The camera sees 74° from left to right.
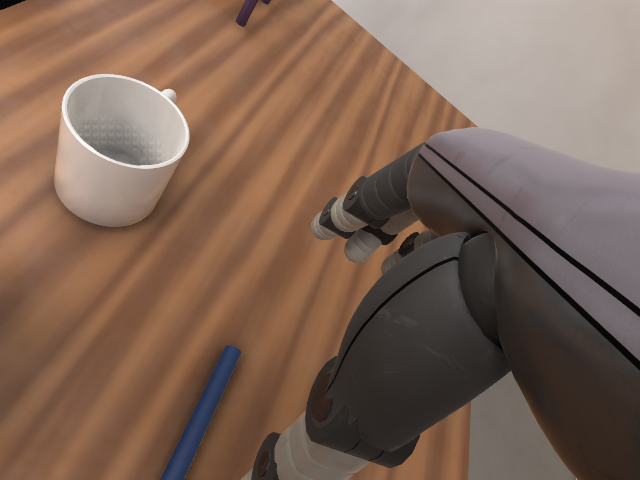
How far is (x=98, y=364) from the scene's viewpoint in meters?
0.318

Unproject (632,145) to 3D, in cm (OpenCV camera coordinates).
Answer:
(93.4, -28.2, 126.3)

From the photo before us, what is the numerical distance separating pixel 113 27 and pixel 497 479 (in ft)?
5.758

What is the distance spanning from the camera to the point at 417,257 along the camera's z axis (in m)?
0.082

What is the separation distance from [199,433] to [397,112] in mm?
625

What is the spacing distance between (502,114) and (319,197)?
100.6cm

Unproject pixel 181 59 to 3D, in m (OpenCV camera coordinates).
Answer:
(-0.171, -0.223, 0.523)

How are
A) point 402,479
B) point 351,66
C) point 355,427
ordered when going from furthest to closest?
1. point 351,66
2. point 402,479
3. point 355,427

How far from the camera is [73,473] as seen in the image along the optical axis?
28.1 cm

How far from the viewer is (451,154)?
10.2 centimetres

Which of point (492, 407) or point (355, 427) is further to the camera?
point (492, 407)

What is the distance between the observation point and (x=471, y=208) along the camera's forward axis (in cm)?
8.4

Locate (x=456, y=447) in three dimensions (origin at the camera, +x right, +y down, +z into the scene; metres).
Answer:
(0.152, 0.230, 0.469)

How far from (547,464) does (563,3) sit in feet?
5.456

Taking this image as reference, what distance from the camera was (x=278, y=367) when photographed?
0.398m

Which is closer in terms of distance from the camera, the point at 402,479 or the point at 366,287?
the point at 402,479

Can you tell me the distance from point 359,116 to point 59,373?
54.5 cm

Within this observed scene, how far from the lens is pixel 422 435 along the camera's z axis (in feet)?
1.481

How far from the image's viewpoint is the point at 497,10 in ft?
3.656

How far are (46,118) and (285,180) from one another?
251mm

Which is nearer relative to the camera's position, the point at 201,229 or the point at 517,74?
the point at 201,229

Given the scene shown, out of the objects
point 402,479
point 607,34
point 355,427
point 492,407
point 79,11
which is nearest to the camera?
point 355,427

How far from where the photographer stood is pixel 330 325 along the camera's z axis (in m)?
0.454
